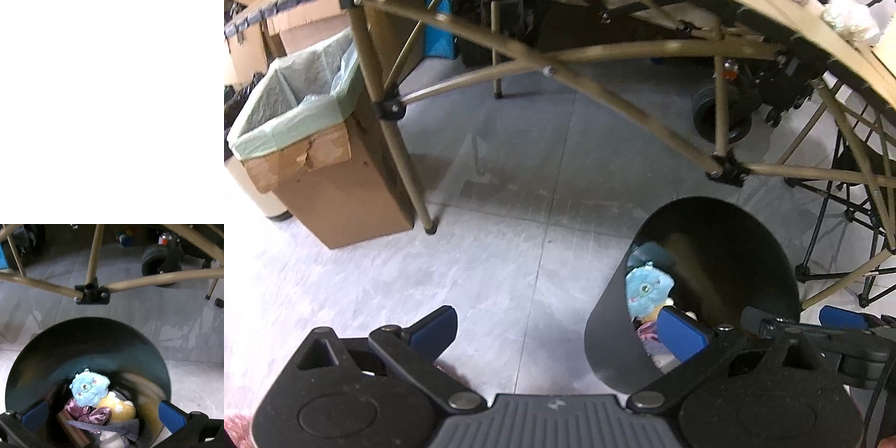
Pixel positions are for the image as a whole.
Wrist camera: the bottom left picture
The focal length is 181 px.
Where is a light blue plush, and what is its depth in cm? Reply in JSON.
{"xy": [90, 389], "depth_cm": 40.7}
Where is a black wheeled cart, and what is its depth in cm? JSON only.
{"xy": [161, 259], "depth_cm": 60.5}
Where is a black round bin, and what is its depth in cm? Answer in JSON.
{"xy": [89, 349], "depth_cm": 35.0}
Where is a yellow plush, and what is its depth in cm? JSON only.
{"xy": [123, 411], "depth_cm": 41.8}
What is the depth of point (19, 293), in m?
0.73
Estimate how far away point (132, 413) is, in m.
0.42
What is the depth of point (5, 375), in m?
0.54
